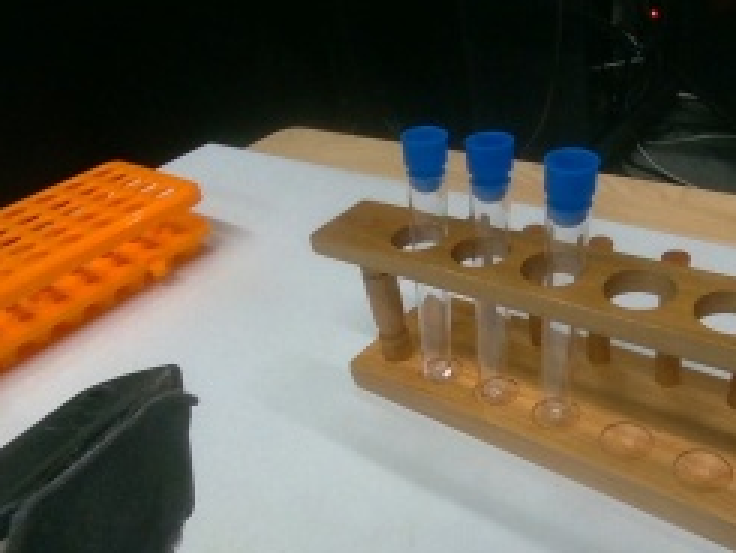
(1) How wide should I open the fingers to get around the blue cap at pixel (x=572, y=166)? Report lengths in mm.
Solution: Something like 14 millimeters.
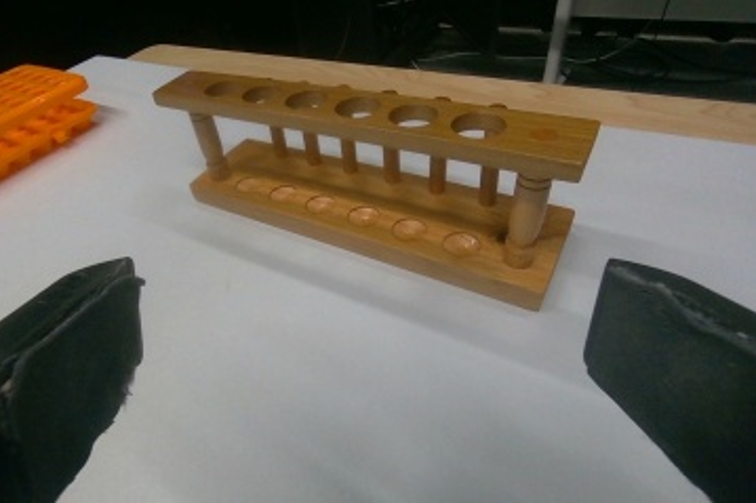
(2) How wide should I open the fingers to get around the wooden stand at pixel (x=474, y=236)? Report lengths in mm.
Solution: Something like 90 millimeters.
